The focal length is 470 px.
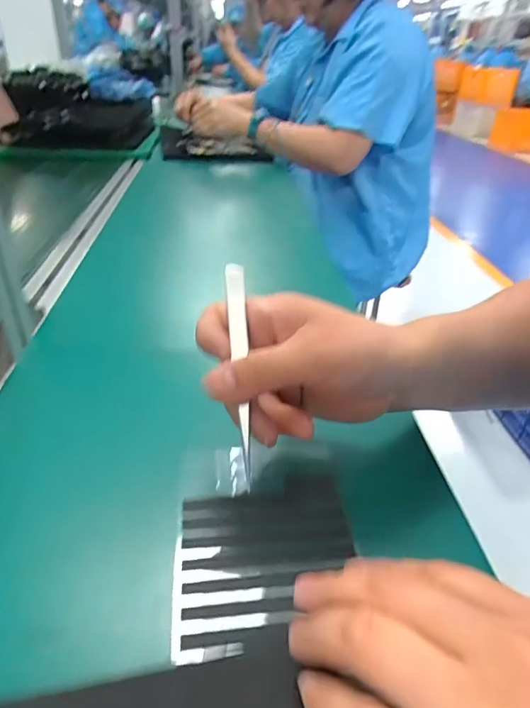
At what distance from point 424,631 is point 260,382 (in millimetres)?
125

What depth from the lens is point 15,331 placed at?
0.372 metres

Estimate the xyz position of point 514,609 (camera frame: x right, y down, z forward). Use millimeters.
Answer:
(77, 78, 144)

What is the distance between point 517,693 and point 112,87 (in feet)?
5.368

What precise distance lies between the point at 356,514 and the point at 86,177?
1.009 m

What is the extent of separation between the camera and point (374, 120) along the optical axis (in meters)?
0.925

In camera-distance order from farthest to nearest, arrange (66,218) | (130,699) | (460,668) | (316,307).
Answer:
(66,218)
(316,307)
(130,699)
(460,668)

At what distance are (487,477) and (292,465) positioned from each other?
113.2cm

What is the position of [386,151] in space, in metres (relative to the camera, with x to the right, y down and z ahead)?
(0.255, -0.424, 0.984)

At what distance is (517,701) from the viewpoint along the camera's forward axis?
11.6 centimetres

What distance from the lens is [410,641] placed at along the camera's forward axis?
0.138m

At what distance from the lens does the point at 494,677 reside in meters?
0.121

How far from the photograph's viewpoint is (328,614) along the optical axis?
0.163 meters

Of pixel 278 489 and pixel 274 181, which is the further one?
pixel 274 181

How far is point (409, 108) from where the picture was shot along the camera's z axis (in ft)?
3.156

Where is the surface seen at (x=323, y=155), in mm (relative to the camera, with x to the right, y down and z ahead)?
(128, -435, 1027)

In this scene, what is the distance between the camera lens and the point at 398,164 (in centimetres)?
102.8

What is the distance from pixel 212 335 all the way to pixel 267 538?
0.370 ft

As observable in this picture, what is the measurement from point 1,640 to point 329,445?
694mm

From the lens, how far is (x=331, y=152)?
1.008 metres

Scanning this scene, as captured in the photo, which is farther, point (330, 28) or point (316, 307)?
point (330, 28)

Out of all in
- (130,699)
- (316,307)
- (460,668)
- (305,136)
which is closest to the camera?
(460,668)

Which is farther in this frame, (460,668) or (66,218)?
(66,218)
